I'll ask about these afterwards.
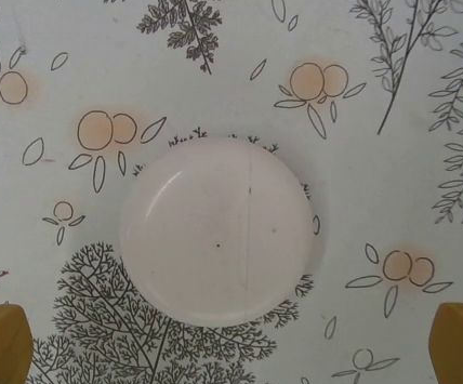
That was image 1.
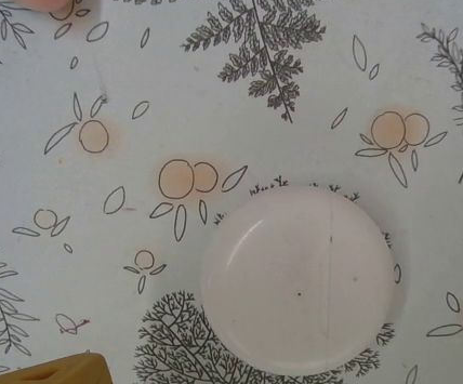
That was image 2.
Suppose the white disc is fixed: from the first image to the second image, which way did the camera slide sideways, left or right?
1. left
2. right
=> 1
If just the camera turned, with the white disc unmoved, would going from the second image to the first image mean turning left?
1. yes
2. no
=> 2
